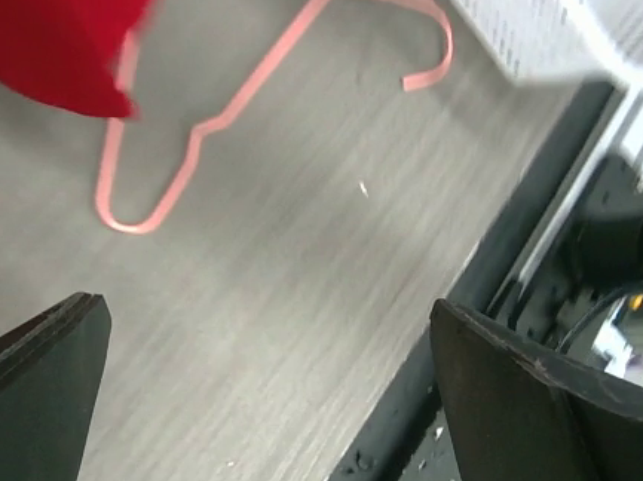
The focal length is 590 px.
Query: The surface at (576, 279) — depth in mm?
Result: 459 millimetres
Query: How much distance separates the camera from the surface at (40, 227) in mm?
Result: 302 millimetres
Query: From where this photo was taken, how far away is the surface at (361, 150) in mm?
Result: 400 millimetres
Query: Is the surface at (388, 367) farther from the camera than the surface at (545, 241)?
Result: no
